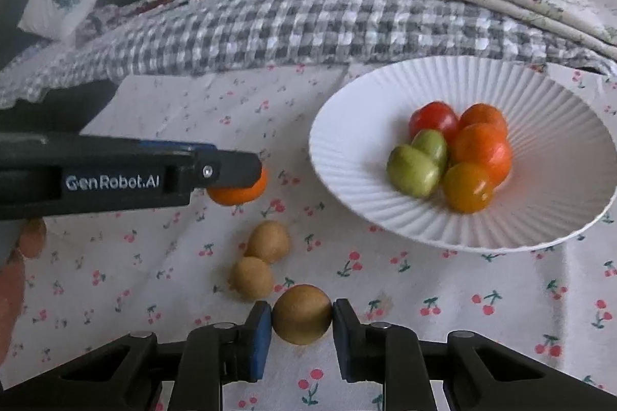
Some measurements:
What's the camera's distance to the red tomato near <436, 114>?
24 centimetres.
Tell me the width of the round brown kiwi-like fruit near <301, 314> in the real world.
2 centimetres.
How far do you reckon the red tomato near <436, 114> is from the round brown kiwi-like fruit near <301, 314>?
18 centimetres.
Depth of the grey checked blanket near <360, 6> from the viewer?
40 centimetres.
